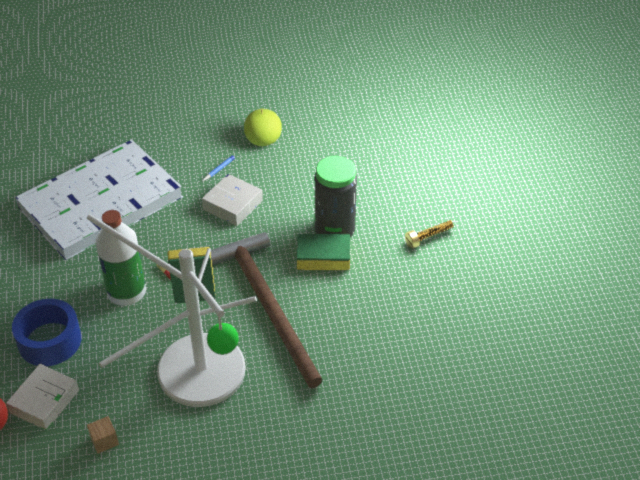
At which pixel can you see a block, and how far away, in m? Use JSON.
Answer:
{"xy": [102, 434], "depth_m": 1.553}

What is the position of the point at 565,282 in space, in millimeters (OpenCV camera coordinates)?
(421, 73, 1802)

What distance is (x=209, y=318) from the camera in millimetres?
1749

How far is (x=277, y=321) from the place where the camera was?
67.47 inches

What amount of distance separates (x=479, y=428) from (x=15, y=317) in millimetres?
755

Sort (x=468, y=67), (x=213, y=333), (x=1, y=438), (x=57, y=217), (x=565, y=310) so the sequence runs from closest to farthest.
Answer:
(x=213, y=333) → (x=1, y=438) → (x=565, y=310) → (x=57, y=217) → (x=468, y=67)

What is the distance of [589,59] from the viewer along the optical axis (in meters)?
2.236

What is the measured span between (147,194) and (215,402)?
0.467 meters

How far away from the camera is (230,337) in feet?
4.576

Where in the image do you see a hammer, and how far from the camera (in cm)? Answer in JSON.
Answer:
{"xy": [268, 300], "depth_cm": 174.2}

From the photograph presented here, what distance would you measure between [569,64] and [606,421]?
89.9cm

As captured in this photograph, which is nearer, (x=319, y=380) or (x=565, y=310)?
(x=319, y=380)

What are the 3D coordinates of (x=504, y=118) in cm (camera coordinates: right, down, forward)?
(36.9, -24.3, 210.2)

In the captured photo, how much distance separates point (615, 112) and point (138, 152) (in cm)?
95.0

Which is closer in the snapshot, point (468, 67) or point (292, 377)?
point (292, 377)

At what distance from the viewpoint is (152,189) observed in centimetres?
192.2

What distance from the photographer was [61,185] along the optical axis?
75.96 inches

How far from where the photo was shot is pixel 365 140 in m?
2.057

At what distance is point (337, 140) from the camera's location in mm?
2057
